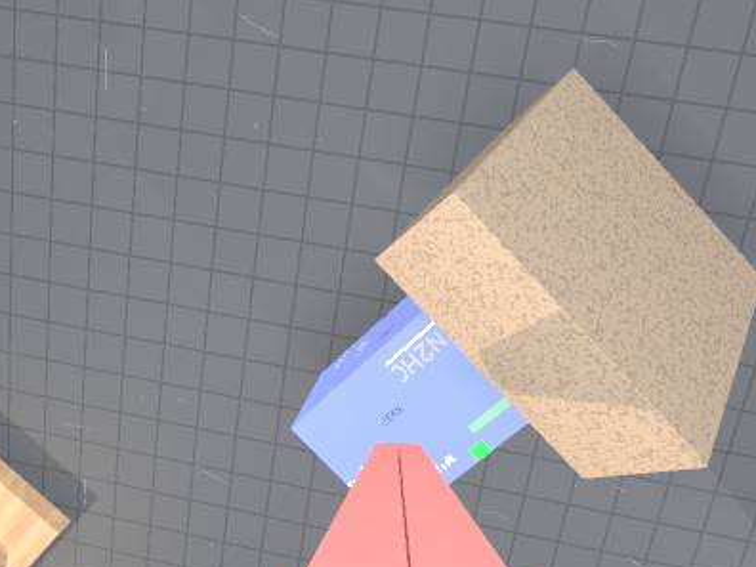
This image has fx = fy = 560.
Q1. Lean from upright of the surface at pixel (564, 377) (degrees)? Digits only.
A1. 47

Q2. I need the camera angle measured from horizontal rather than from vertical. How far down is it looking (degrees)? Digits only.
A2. 78

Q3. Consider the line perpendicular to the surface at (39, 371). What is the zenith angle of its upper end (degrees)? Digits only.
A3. 0

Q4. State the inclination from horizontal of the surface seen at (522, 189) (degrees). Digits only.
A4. 47

